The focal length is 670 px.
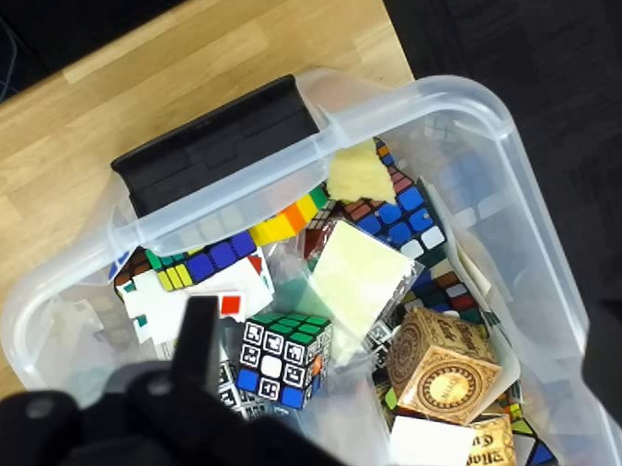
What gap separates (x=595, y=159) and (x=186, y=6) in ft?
3.915

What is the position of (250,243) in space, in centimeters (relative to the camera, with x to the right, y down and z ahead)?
(-4.8, 0.8, 53.8)

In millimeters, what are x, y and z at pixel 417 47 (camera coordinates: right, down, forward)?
(211, -372, 1364)

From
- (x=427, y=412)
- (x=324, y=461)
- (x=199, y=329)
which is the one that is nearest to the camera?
(x=324, y=461)

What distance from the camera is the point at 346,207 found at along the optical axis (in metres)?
0.584

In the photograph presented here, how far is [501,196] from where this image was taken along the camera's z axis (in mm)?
397

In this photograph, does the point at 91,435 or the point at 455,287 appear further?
the point at 455,287

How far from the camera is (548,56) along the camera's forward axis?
4.642ft

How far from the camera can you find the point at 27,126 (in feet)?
1.871

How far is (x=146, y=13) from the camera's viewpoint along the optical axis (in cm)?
126.7

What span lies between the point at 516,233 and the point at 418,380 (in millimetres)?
195

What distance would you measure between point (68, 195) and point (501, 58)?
1.054 m

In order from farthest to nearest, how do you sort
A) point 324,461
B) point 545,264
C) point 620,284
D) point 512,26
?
point 620,284, point 512,26, point 545,264, point 324,461

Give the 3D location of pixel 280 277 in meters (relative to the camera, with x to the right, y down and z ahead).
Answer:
(-0.027, 0.039, 0.589)

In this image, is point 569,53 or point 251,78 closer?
point 251,78

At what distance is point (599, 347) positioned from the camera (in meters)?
0.159

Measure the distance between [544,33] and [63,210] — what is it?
44.22 inches

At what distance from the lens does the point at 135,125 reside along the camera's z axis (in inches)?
23.24

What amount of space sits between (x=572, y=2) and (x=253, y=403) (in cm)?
117.0

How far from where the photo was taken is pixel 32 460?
9.3 cm

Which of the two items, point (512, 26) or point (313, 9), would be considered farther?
point (512, 26)

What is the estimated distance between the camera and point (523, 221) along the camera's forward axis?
0.388 meters

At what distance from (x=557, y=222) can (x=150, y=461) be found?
61.10 inches
